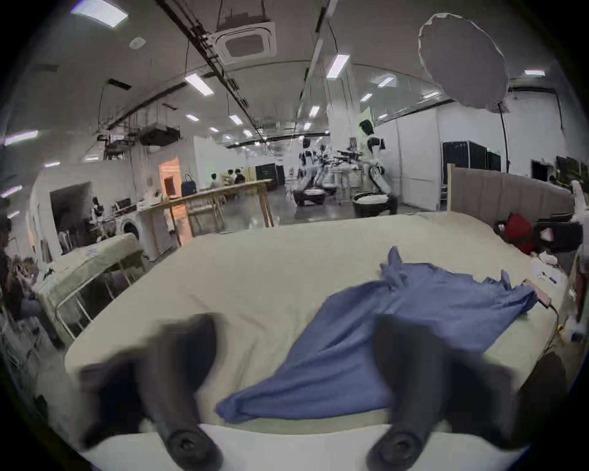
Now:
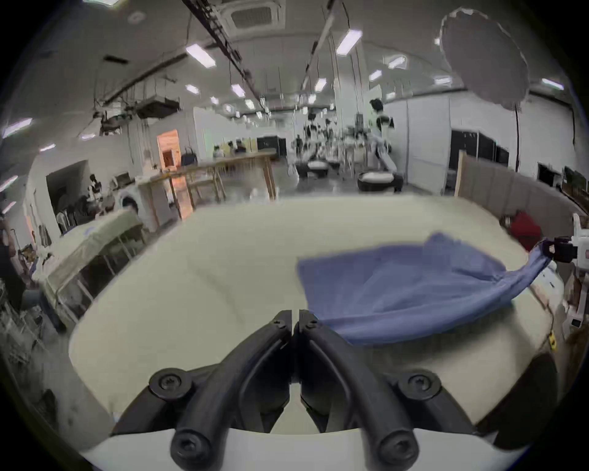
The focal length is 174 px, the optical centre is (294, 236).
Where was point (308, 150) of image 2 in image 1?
[304, 177]
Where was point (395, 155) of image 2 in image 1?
[388, 177]
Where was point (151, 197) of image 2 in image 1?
[152, 224]
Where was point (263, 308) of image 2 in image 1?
[245, 347]
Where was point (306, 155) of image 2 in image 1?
[303, 183]
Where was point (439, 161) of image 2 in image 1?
[432, 178]
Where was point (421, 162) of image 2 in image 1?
[415, 181]
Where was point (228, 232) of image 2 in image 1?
[219, 271]
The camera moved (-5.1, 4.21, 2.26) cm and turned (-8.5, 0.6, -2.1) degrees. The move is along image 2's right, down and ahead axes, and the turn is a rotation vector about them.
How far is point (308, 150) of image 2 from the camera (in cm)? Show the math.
Match in image 1: (304, 177)
Lens distortion: too large to triangulate
Estimated depth: about 349.1 cm
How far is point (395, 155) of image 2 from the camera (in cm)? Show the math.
Match in image 1: (388, 177)
Lens distortion: too large to triangulate
Estimated depth: about 309.5 cm
